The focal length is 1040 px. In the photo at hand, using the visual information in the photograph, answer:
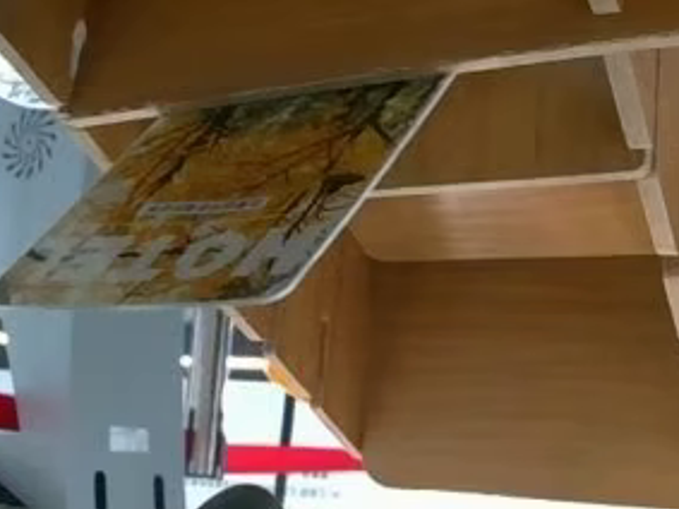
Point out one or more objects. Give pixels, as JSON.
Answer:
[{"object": "yellow-printed hotel key card", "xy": [221, 198]}]

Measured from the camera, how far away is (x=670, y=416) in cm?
25.0

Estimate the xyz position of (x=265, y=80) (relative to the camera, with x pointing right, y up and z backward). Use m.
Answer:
(-0.012, 0.028, -0.171)

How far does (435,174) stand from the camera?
7.13 inches

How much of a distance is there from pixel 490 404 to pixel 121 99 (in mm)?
136

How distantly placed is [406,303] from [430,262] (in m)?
0.014

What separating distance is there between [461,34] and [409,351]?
0.148 meters

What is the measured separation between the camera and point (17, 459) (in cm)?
117.6

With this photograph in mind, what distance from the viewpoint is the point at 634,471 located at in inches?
9.78

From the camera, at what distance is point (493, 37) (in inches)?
6.01

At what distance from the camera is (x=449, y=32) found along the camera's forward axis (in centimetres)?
15.7

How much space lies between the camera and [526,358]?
0.273 metres

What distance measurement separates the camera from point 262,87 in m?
0.171

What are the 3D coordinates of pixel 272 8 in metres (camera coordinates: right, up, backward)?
(-0.011, 0.041, -0.176)

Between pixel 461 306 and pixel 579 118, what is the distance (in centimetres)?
12.3
